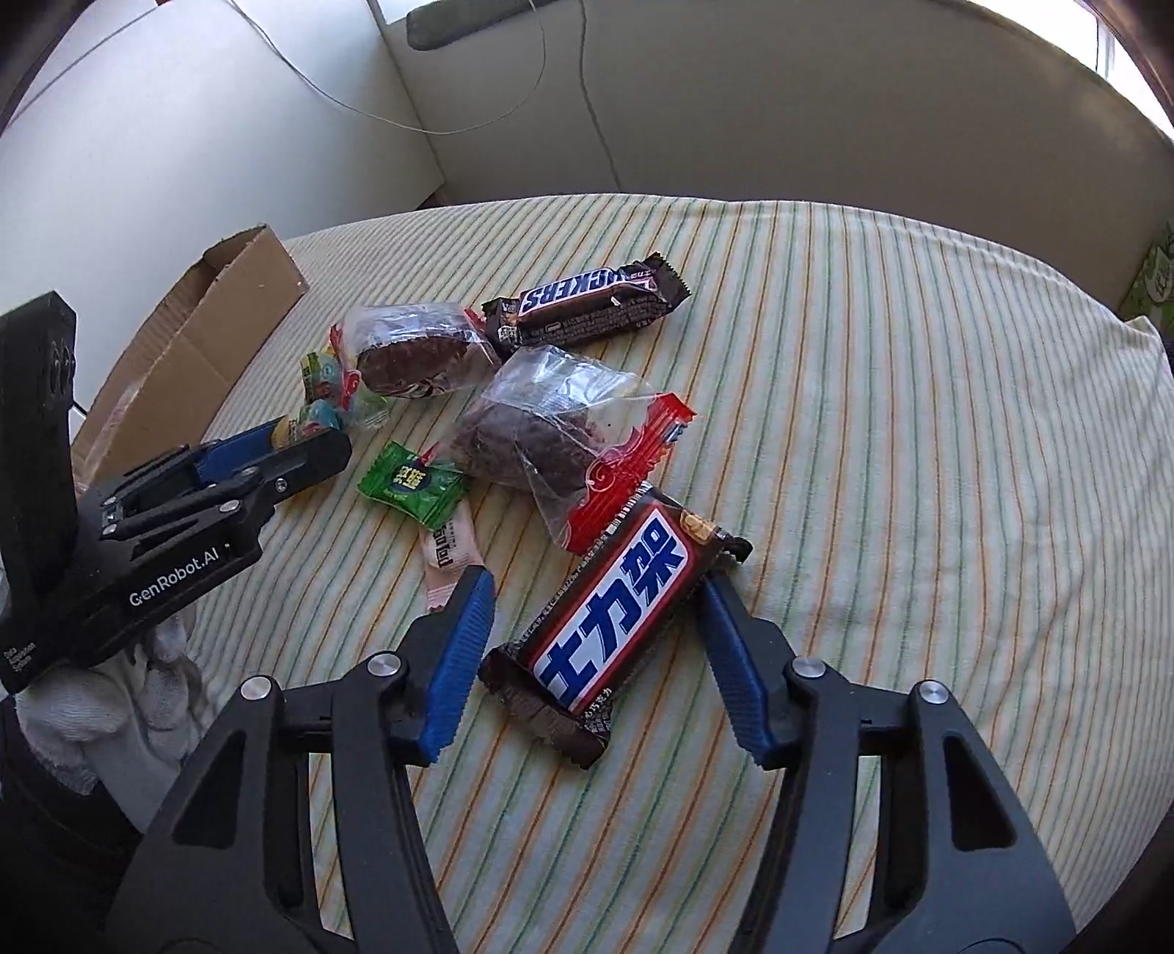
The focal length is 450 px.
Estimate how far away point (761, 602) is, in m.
0.115
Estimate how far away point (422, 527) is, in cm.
14.6
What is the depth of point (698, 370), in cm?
15.9
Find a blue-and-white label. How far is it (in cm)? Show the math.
Position in the image: (617, 610)
Edge pixels: (590, 591), (642, 631)
Span in pixels = √((642 - 590)² + (631 - 591)²) = 66 px
True span ≈ 1.6 cm
Depth = focal length · true span / span in pixels = 450 · 1.6 / 66 = 10.9 cm
